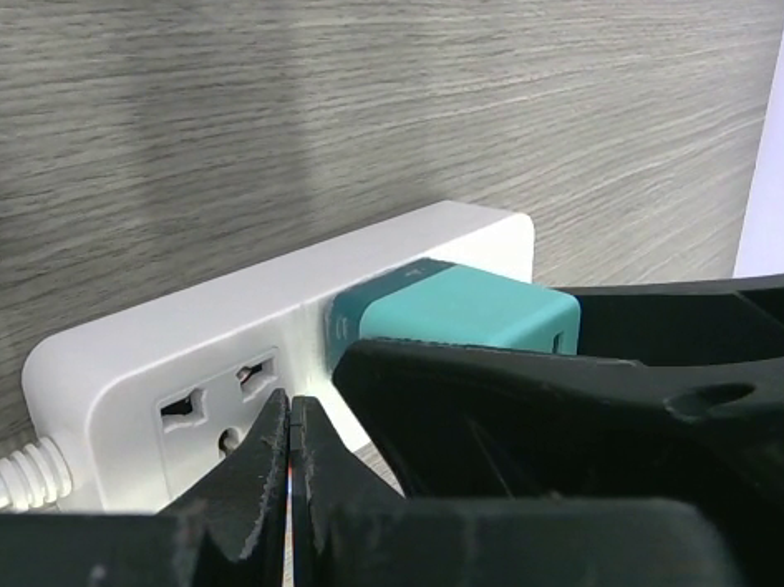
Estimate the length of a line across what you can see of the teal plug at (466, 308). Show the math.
Actual size ≈ 5.6 cm
Edge pixels: (329, 316), (577, 302)
Size in the image = √((577 - 329)² + (316 - 302)²) = 248 px
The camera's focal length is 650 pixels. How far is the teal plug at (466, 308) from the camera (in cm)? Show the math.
Depth = focal length × actual size / size in the image = 650 × 5.6 / 248 = 14.7 cm
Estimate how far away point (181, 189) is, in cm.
15.6
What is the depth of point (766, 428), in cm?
7.2
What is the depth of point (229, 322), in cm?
14.3
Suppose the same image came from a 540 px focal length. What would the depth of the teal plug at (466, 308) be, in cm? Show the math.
Depth = focal length × actual size / size in the image = 540 × 5.6 / 248 = 12.2 cm
